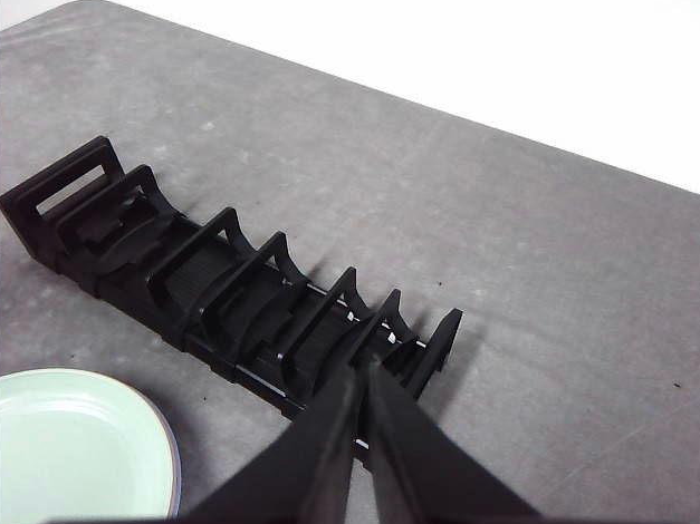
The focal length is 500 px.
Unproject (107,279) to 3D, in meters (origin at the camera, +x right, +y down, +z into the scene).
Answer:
(-0.218, 0.016, 0.461)

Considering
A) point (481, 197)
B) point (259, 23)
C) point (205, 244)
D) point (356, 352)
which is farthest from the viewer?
point (259, 23)

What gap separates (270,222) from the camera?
554mm

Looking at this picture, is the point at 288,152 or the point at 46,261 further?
the point at 288,152

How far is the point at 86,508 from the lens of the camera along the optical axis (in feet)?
1.146

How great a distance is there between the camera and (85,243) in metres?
0.467

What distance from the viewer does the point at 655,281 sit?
51.8 centimetres

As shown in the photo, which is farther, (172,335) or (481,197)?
(481,197)

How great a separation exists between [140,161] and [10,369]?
282mm

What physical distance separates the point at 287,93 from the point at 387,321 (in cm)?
44.4

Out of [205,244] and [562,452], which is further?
[205,244]

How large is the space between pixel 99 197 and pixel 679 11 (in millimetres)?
598

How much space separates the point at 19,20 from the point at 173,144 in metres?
0.463

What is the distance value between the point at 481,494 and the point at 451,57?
67.6cm

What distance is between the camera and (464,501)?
0.068 metres

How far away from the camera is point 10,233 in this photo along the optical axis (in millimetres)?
527

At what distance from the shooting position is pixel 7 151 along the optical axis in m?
0.615

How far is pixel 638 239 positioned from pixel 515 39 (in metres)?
0.278

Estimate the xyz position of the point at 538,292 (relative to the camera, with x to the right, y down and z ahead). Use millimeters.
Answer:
(190, 31, 504)

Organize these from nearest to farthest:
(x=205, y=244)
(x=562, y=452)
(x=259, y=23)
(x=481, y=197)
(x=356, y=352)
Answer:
(x=356, y=352) < (x=562, y=452) < (x=205, y=244) < (x=481, y=197) < (x=259, y=23)

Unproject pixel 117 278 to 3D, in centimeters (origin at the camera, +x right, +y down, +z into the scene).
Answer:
(-21.1, 1.5, 46.5)

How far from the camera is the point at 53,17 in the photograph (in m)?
0.850

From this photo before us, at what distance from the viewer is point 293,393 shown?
393 mm
